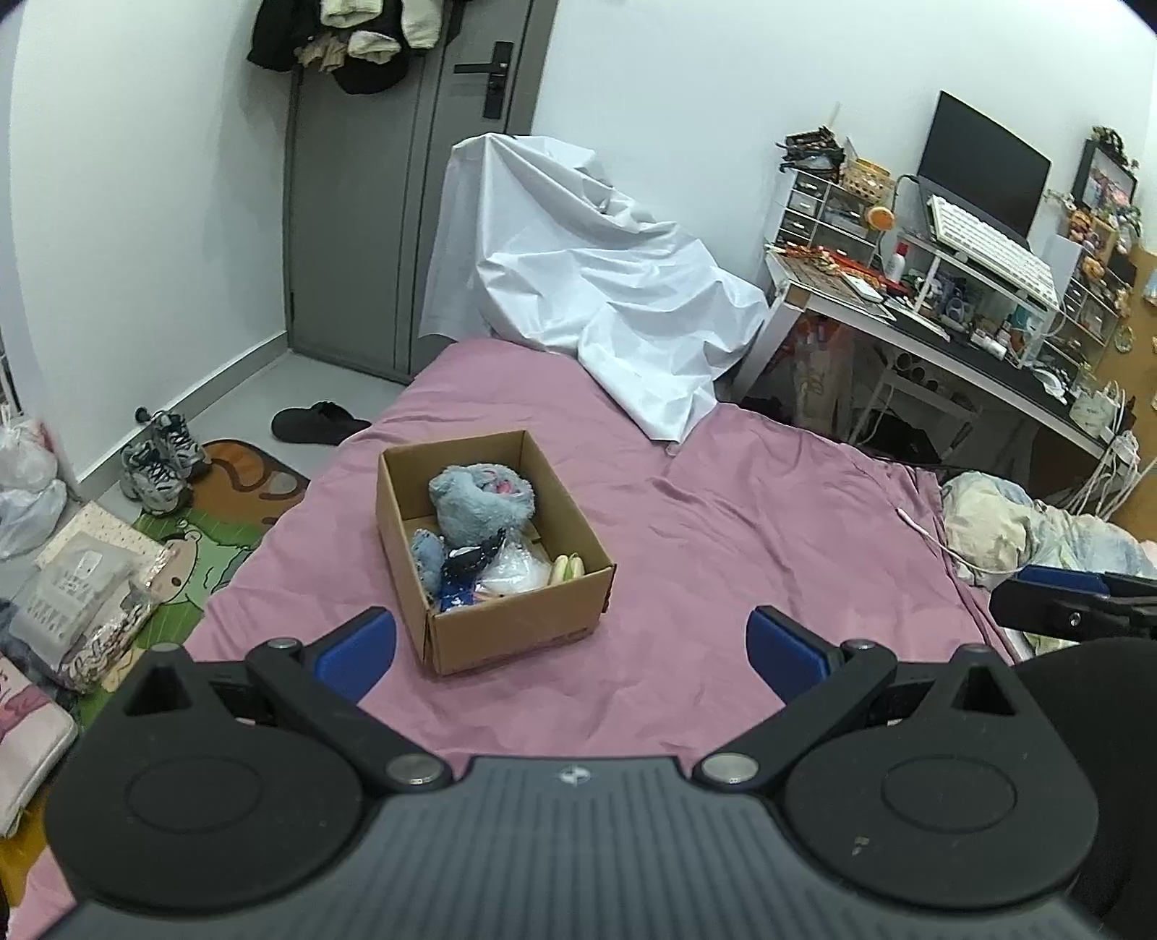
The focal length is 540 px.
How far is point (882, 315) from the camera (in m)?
0.750
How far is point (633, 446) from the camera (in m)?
0.714
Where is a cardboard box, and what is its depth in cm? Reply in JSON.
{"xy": [468, 638], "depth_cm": 39.0}
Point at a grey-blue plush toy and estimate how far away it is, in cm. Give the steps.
Pixel: (476, 500)
Endpoints: (437, 514), (529, 484)
Apparent size = √((529 − 437)² + (514 − 484)²) = 97 px
True size ≈ 9.4 cm
Depth = focal length × true size / apparent size = 540 × 9.4 / 97 = 52.3 cm
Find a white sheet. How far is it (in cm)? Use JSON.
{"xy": [544, 256], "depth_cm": 91.1}
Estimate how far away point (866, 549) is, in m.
0.638
